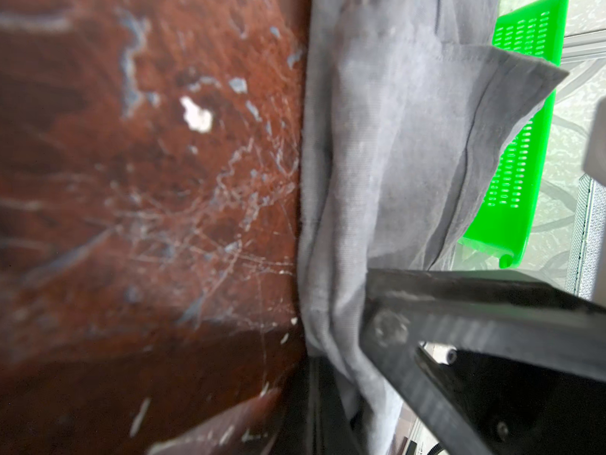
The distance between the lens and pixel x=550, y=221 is 51 cm.
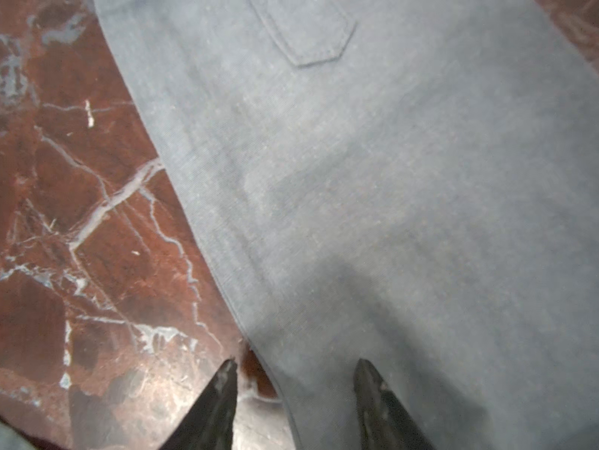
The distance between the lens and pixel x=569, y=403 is 9 cm.
